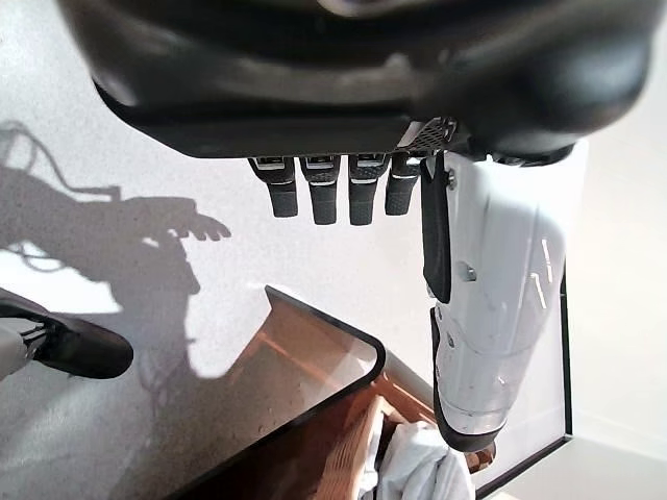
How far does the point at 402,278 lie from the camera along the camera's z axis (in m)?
0.866

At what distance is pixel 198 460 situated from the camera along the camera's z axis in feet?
1.784

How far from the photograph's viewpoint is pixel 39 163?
0.439 metres

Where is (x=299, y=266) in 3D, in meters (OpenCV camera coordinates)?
(-0.093, 0.044, 0.677)

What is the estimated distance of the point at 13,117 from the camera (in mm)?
429

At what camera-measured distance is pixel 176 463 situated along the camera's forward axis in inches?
20.63

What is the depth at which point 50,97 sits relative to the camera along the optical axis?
45.2 cm

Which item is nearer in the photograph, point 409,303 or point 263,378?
point 263,378

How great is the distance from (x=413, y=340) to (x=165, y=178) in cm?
67.6

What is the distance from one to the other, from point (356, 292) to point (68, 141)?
1.876 feet

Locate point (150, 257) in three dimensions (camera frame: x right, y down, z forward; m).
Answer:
(-0.297, 0.020, 0.510)

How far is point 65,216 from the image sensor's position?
1.474 feet

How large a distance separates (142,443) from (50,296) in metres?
0.250

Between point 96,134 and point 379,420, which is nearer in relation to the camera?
point 379,420

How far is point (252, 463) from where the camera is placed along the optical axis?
0.375 meters

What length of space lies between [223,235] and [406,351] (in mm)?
544

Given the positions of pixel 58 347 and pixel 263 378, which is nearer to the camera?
pixel 58 347

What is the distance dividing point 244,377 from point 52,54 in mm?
565

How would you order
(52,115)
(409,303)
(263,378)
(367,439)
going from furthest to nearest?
(409,303), (263,378), (52,115), (367,439)

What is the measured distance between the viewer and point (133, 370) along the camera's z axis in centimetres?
49.2

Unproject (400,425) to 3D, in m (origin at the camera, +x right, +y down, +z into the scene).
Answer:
(0.052, 0.174, 0.323)

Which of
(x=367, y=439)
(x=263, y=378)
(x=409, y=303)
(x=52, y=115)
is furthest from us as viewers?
(x=409, y=303)

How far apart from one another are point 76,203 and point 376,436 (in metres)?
0.484
